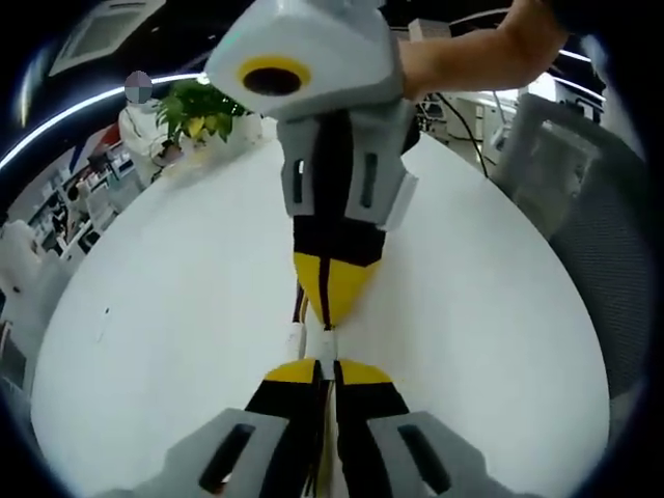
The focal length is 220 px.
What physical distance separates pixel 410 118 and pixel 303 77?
0.053 meters

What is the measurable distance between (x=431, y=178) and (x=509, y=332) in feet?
0.758

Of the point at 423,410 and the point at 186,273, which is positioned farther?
the point at 186,273

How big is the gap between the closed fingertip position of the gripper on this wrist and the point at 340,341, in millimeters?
17

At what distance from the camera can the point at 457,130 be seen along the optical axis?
8.211 feet

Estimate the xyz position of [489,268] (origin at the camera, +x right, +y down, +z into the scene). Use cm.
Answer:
(13.7, 0.9, 15.2)

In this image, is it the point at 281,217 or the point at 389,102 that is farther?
the point at 281,217

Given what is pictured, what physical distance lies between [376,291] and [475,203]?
178mm

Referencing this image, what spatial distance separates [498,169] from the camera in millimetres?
237

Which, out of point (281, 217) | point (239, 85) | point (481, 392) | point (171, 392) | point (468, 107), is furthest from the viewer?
point (468, 107)

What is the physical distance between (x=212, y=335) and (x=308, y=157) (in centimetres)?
15.3

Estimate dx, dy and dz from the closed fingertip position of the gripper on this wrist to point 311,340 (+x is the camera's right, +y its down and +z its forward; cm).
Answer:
(-1.0, 0.6, 1.7)

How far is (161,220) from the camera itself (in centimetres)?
36.9

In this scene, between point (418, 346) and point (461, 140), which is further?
point (461, 140)

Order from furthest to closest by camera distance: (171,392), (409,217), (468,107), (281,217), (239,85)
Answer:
(468,107) > (281,217) > (409,217) > (171,392) > (239,85)

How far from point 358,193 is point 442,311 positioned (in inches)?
3.98

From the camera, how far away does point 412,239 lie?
0.193 meters

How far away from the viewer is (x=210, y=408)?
109mm

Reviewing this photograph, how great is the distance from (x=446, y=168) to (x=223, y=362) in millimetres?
378

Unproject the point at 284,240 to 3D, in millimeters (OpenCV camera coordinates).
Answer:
(-47, -19, 225)

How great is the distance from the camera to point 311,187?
0.120 metres

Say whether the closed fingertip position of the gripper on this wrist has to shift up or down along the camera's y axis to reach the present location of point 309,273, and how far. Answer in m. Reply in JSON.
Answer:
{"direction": "up", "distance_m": 0.041}

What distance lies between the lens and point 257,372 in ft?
0.421

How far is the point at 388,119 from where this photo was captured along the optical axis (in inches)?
3.36

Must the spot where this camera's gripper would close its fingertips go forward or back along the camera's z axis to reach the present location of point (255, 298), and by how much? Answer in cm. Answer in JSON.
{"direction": "forward", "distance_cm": 5.1}

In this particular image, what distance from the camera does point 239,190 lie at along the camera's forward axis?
0.359 m

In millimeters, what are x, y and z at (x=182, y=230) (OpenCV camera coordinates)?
(-244, -45, 301)
